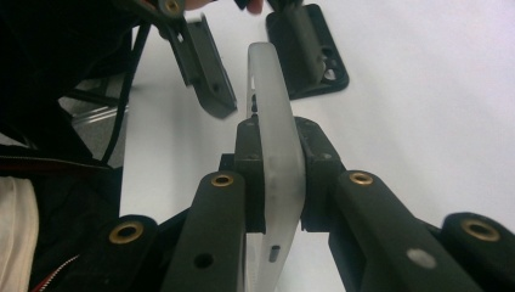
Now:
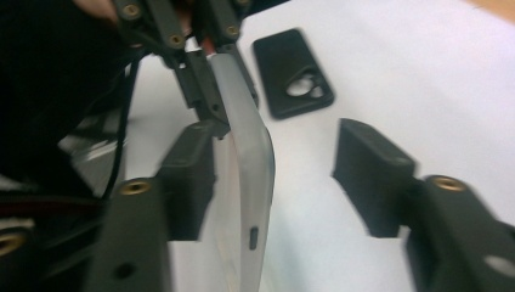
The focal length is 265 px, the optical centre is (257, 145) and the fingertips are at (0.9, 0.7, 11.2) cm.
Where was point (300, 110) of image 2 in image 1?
[311, 92]
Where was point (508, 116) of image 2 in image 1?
out of view
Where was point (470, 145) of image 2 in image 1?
[485, 145]
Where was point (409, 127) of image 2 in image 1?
[424, 120]
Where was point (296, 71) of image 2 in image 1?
[311, 50]
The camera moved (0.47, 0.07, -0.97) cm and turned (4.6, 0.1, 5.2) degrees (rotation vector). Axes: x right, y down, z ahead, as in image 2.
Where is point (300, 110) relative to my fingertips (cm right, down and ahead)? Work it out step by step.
Same point in image 1: (311, 92)
Lens distortion: small
Corrected for the turn = (311, 92) rotated by (-4.6, -0.1, -5.2) degrees = (306, 109)
Disparity in x = 306 − 300 = 6 px, too small to triangulate
Estimated depth ≈ 30.1 cm
Right of the camera = (x − centre x) × depth ÷ focal length = (300 − 257) × 30.1 ÷ 265 = 4.9 cm
Down from the camera = (y − centre y) × depth ÷ focal length = (110 − 145) × 30.1 ÷ 265 = -4.0 cm
Offset = (right, down, depth) − fingertips = (4.9, -4.0, 30.1) − (0.9, 0.7, 11.2) = (4.0, -4.7, 18.9) cm
Between the fingers? no
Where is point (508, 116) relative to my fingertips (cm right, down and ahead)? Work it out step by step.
Same point in image 1: out of view, so can't triangulate
Estimated depth ≈ 24.6 cm
Right of the camera ≈ 23.5 cm
Down from the camera ≈ -2.8 cm
Offset = (right, down, depth) − fingertips = (23.5, -2.8, 24.6) − (0.9, 0.7, 11.2) = (22.6, -3.5, 13.4) cm
Between the fingers? no
